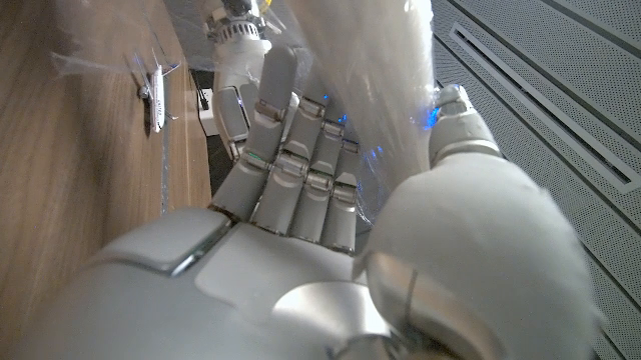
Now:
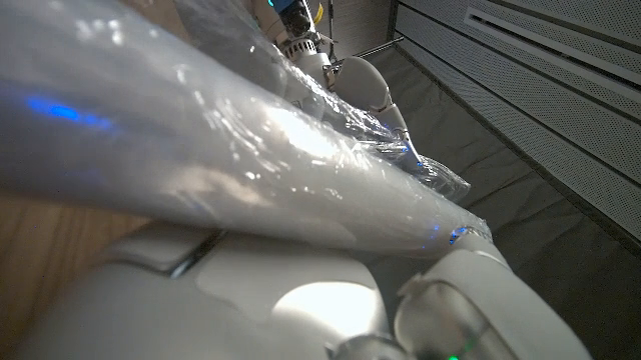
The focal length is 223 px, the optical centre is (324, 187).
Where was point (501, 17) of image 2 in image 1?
[480, 40]
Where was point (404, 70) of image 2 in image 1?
hidden
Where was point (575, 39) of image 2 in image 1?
[534, 77]
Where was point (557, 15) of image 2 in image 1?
[524, 51]
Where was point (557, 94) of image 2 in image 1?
[511, 123]
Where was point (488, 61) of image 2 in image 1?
[462, 79]
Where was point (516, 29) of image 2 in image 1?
[490, 55]
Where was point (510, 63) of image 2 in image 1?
[480, 86]
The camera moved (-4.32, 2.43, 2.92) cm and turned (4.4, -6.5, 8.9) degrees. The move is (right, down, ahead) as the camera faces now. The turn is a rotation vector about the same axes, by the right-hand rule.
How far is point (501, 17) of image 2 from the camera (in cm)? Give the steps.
Match in image 1: (480, 40)
Lens distortion: small, but non-square pixels can throw off triangulation
Estimated depth ≈ 116.8 cm
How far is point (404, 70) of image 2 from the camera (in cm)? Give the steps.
Match in image 1: hidden, so can't triangulate
Estimated depth ≈ 92.6 cm
